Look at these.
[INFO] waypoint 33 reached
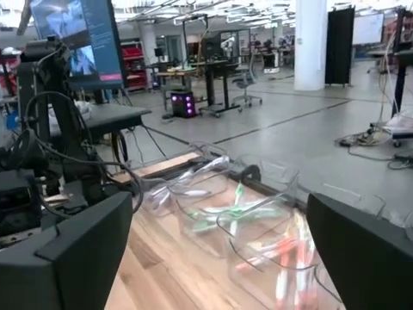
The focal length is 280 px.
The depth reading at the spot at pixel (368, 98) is 17.6 ft.
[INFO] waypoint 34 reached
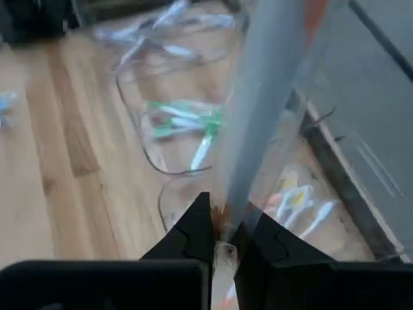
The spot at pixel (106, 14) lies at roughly 1.7 ft from the camera.
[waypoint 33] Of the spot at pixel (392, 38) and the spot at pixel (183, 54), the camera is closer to the spot at pixel (392, 38).
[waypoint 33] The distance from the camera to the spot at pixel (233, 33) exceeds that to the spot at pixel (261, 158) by 7.1 ft.
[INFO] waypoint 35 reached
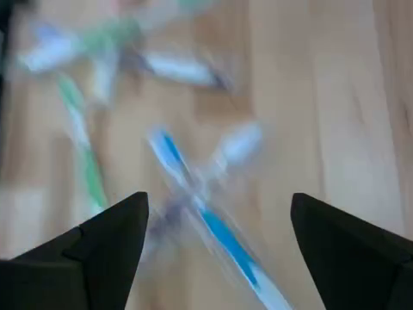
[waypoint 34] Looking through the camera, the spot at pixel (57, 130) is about 1.4 ft away.
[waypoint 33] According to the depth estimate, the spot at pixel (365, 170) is 9.1 ft from the camera.
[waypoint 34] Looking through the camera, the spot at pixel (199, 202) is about 0.3 ft away.
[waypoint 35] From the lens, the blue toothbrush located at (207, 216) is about 0.6 ft away.
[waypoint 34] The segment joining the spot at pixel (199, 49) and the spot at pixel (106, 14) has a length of 0.6 ft.
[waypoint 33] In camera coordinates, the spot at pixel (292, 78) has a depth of 22.2 ft.
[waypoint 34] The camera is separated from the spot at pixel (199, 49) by 1.7 ft.
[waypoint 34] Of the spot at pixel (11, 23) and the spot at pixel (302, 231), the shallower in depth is the spot at pixel (302, 231).
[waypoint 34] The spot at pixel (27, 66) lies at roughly 1.5 ft from the camera.
